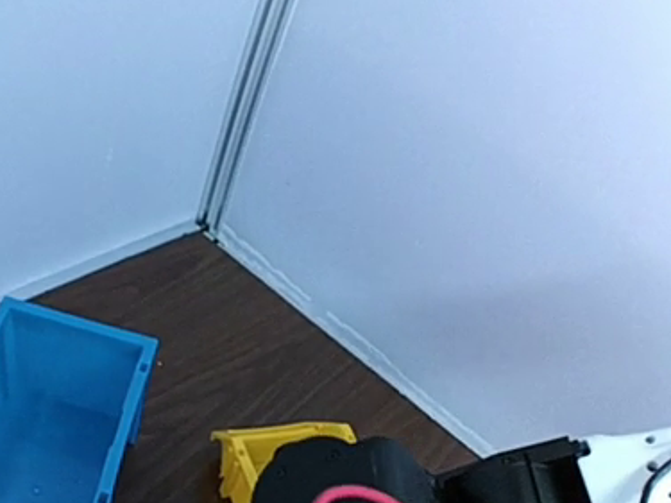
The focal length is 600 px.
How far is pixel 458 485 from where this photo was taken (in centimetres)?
28.9

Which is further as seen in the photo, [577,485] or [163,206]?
[163,206]

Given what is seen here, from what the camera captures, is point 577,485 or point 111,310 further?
point 111,310

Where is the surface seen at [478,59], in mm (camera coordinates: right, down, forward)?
(158, -213, 635)

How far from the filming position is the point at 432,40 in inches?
25.91

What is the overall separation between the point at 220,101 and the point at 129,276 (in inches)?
10.48

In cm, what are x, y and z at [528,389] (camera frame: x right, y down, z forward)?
(24.1, 16.6, 70.7)

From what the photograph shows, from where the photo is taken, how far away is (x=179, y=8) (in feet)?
2.080

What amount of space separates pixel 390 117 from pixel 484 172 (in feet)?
0.433

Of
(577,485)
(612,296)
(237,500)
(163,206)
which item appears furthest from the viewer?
(163,206)

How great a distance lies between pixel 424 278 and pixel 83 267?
1.427ft

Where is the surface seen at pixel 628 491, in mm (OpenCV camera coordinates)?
(145, 113, 254)

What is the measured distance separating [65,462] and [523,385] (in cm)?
53.2

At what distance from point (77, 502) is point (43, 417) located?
100 millimetres

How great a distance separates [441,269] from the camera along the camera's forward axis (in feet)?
2.410

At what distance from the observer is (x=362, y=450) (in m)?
0.247

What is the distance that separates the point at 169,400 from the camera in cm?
60.9

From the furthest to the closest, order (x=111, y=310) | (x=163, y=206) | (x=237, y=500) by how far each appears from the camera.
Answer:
(x=163, y=206) > (x=111, y=310) > (x=237, y=500)

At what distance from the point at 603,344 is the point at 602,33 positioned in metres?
0.340

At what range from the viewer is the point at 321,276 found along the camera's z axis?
84.5 cm

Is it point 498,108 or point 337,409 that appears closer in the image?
point 498,108

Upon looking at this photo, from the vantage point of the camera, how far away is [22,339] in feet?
1.657

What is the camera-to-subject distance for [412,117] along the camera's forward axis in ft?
2.301
